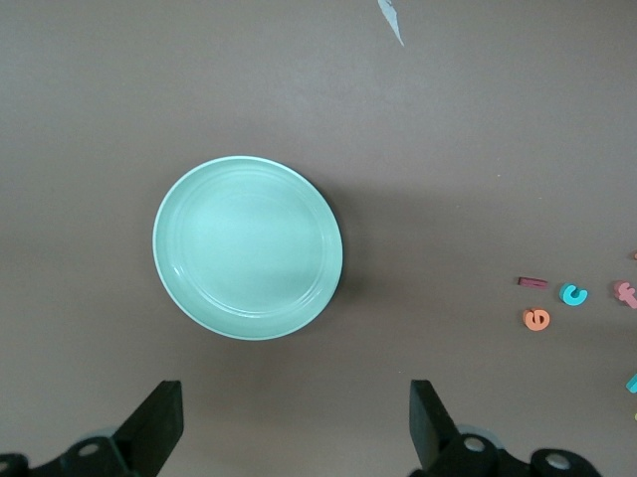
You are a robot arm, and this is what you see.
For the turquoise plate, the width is 0.195m.
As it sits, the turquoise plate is 0.020m tall.
